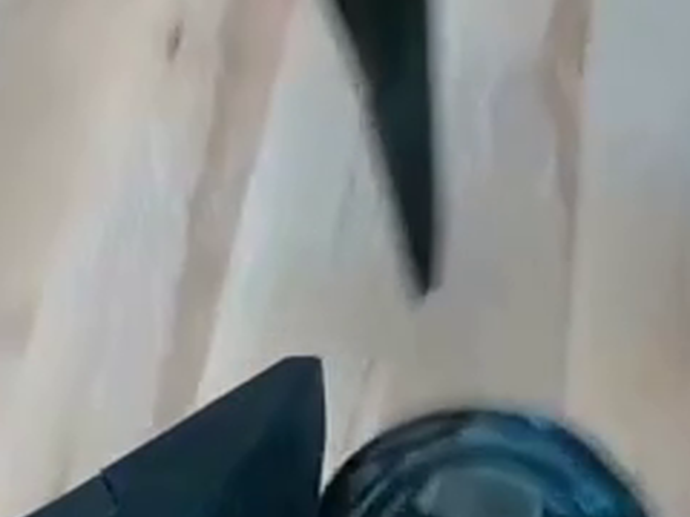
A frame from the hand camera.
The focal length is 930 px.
**If you stretched a string from the point at (217, 170) straight to the point at (99, 314), how long would it be? Use a full sentence.**
The vector from the point at (217, 170) to the point at (99, 314) has a length of 4.8 centimetres.

**depth check: the point at (452, 280) vs the point at (300, 400), which is farther
Use a full sentence.**
Of the point at (452, 280) and the point at (300, 400), the one farther from the camera is the point at (452, 280).

**Tell me the distance from the viewpoint to the point at (99, 314). Use a full sentence.**
Along the camera's viewing axis, the point at (99, 314) is 24.0 centimetres out.

**What is the distance between the camera and the point at (205, 58)? Use a full sentence.**
The point at (205, 58) appears at a camera distance of 27.3 centimetres.

**Say the depth of the point at (217, 170). Use a full sentence.**
The point at (217, 170) lies at roughly 25.6 centimetres from the camera.

**camera to the point at (93, 173) distance pls
Use a full sentence.**
The camera depth at the point at (93, 173) is 25.8 centimetres.

